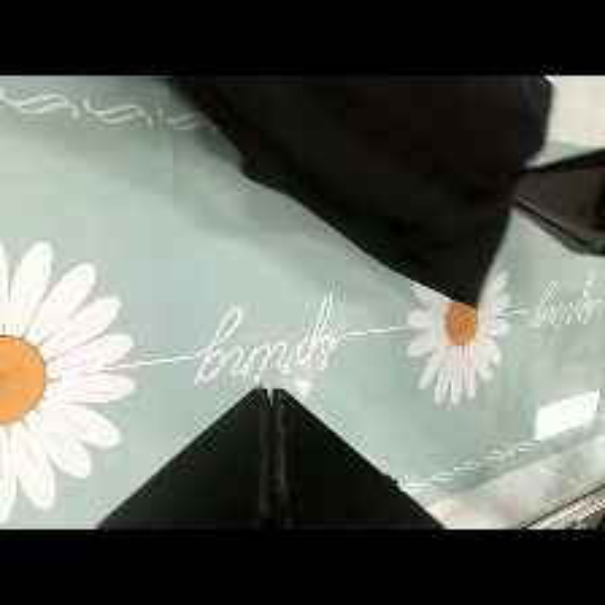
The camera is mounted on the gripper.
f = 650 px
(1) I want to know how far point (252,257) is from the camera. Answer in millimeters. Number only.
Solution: 332
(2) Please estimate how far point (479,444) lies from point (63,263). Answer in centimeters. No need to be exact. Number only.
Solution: 34
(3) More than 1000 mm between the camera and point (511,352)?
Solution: No.
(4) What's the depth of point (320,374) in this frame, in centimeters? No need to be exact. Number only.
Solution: 37
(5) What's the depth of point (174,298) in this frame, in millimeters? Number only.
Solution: 306
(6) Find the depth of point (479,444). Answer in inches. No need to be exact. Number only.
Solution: 19
